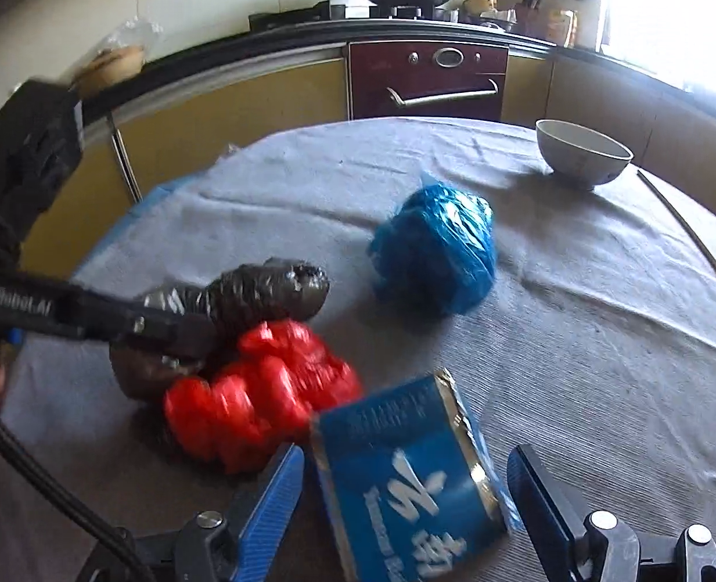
Point to a blue carton, then give the depth in meters. Format: JSON
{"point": [414, 489], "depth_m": 0.097}
How far away from the viewer does pixel (x=258, y=170) sit in meters? Format: JSON
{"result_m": 0.398}
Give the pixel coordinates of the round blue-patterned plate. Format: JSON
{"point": null}
Which sits further from the lens, pixel (x=392, y=180) or pixel (x=644, y=525)? Format: JSON
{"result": "pixel (x=392, y=180)"}
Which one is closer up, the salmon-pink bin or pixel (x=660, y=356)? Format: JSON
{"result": null}
